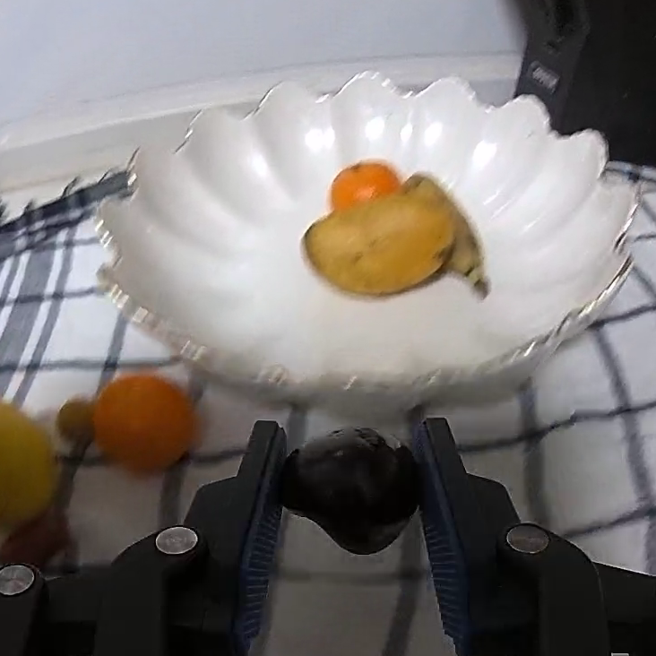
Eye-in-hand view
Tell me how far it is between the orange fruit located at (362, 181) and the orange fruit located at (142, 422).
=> Around 0.187 m
